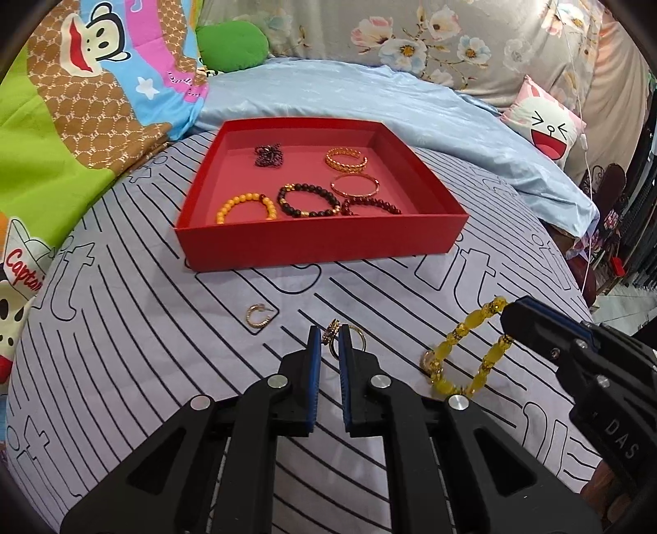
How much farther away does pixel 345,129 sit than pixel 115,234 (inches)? 5.5 inches
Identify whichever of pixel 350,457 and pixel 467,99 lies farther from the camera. pixel 467,99
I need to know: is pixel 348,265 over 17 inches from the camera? no
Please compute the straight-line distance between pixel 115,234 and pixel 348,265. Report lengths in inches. 9.9 inches
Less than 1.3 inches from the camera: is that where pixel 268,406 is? no
